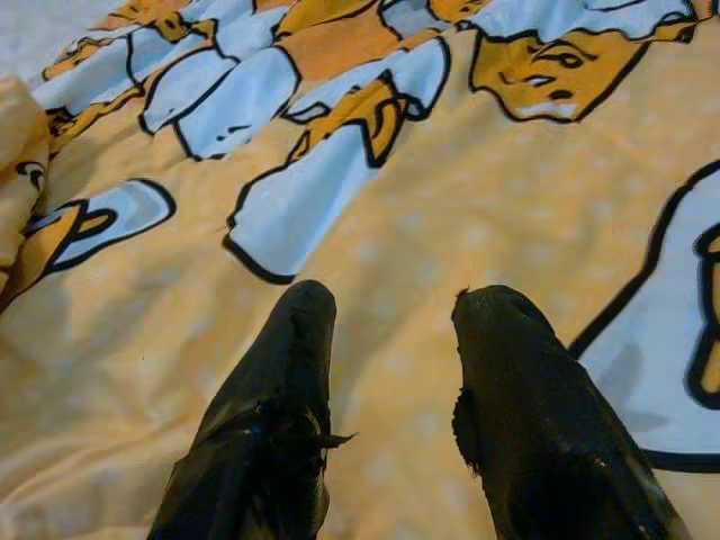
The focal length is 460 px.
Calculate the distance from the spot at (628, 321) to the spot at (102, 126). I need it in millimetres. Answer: About 431 millimetres.
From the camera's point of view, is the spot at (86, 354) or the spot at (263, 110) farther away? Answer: The spot at (263, 110) is deeper.
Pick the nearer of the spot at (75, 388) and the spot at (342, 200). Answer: The spot at (75, 388) is the nearer one.
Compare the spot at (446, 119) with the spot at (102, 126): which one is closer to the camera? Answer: The spot at (446, 119) is the nearer one.
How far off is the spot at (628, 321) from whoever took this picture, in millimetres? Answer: Looks like 175 millimetres.
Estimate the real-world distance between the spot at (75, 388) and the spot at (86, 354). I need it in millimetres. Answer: Around 21 millimetres, point to point.
